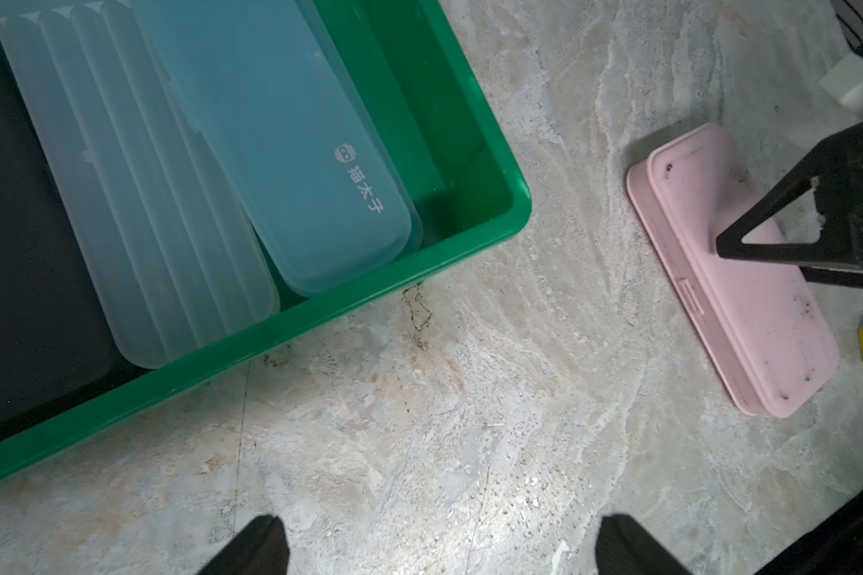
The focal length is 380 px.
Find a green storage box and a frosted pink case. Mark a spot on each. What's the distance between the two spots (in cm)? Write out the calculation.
Green storage box: pixel (378, 7), depth: about 24.8 cm
Frosted pink case: pixel (751, 306), depth: about 29.1 cm
Offset across the image: about 33.0 cm
Depth offset = 29.1 - 24.8 = 4.3 cm
Total distance = sqrt(offset across the image^2 + depth offset^2) = sqrt(33.0^2 + 4.3^2) = 33.3 cm
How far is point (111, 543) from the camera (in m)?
0.188
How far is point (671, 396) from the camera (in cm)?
28.5
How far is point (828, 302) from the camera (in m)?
0.338
